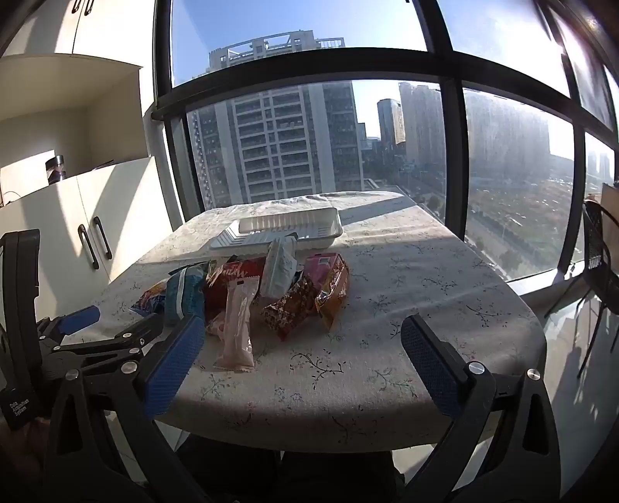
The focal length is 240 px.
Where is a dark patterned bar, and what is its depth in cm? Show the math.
Position in the image: (291, 305)
Edges: (269, 327), (315, 287)
Size in pixels = sqrt((315 - 269)**2 + (327 - 287)**2) = 61 px
Real size ~ 7.2 cm
Depth = focal length * real size / size in pixels = 240 * 7.2 / 61 = 28.3 cm
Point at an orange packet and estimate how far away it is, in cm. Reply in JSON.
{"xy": [332, 285], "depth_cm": 28.6}
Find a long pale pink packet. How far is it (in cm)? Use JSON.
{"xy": [237, 329], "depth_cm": 24.0}
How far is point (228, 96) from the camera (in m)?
0.74
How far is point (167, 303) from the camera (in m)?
0.29
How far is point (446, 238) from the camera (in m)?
0.43
